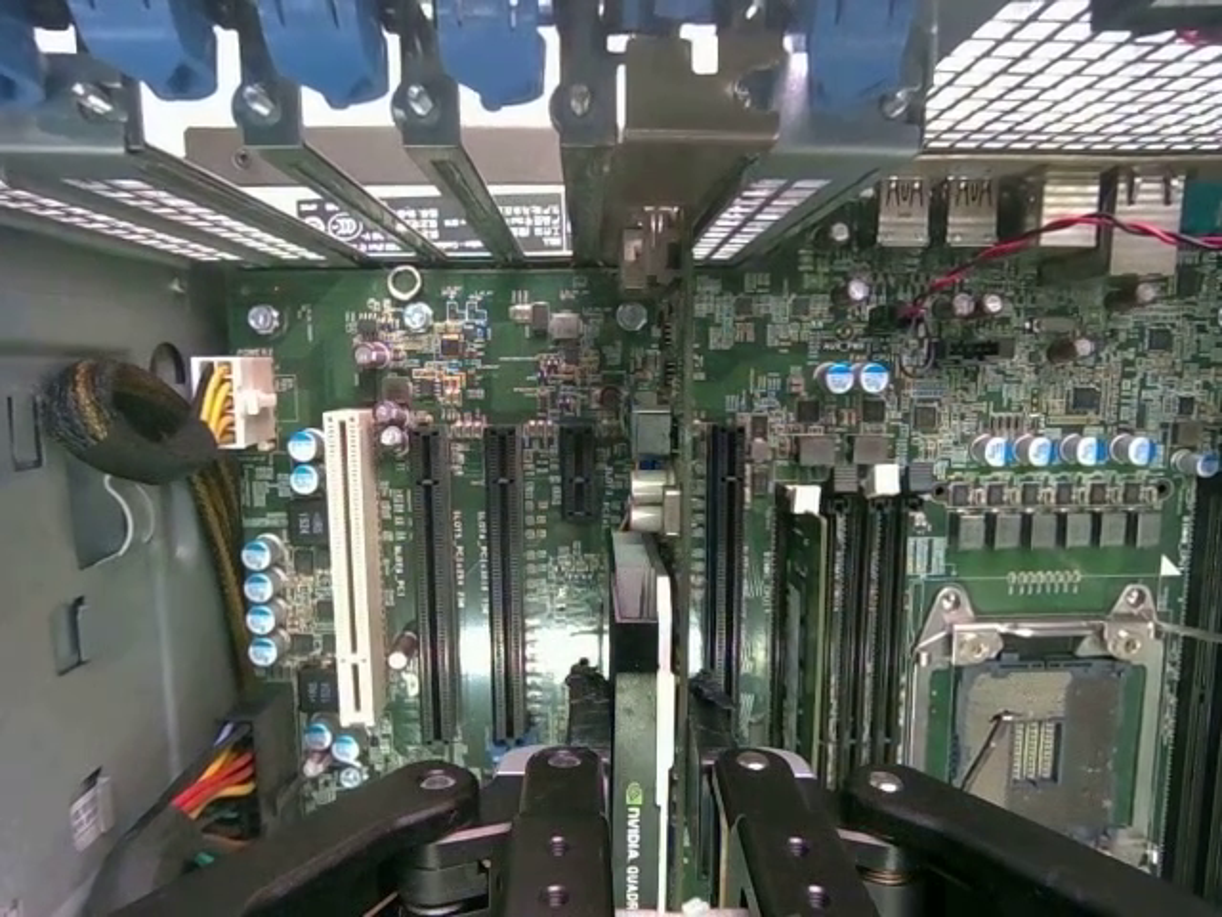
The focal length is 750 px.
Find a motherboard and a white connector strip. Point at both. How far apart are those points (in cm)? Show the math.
Motherboard: at (919, 526), depth ≈ 21.6 cm
White connector strip: at (346, 428), depth ≈ 19.7 cm
Difference in the image plane ≈ 16.0 cm
Depth difference = 21.6 - 19.7 = 1.9 cm
Straight-line distance = √(difference in the image plane² + depth difference²) = √(16.0² + 1.9²) = 16.1 cm
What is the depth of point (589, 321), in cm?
20.7
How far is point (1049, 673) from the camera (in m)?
0.221
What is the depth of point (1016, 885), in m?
0.080
